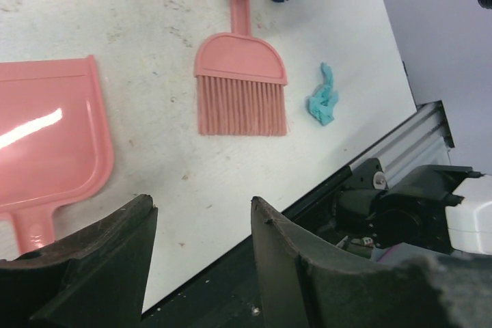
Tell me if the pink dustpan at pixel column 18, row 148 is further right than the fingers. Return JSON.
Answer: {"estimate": false}
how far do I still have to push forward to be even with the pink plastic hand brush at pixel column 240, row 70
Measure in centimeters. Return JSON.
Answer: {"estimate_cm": 22.3}
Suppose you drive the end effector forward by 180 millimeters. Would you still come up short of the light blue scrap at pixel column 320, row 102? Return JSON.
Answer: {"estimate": true}
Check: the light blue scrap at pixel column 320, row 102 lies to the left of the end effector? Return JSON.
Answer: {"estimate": false}
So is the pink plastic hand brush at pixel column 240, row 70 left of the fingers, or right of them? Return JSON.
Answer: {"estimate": "right"}
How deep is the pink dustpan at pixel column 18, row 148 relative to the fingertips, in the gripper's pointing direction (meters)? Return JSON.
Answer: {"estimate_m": 0.084}
